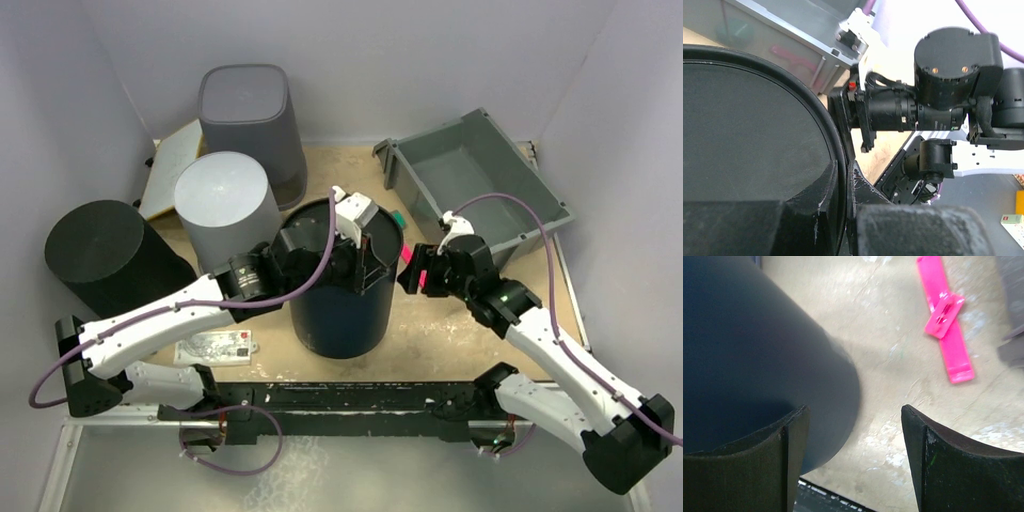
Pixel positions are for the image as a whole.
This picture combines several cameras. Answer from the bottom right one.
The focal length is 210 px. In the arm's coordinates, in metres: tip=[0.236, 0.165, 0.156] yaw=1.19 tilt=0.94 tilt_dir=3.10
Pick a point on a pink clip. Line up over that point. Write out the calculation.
Pink clip: at (948, 325)
Where the gripper would land: (900, 396)
Gap right in the image ≈ 0.059 m
Gap up in the image ≈ 0.083 m
Image right, in the arm's axes = (cos(yaw), sin(yaw)) = (cos(1.19), sin(1.19)) = (0.372, 0.928)
Image up, in the arm's axes = (-sin(yaw), cos(yaw)) = (-0.928, 0.372)
Move = gap right × image right + gap up × image up = 0.059 × (0.372, 0.928) + 0.083 × (-0.928, 0.372) = (-0.055, 0.086) m
Target = tip + move = (0.236, 0.165) + (-0.055, 0.086) = (0.181, 0.251) m
Length of the move = √((-0.055)² + 0.086²) = 0.102 m
Lined up already (within 0.02 m)? 0.102 ≥ 0.02, so no
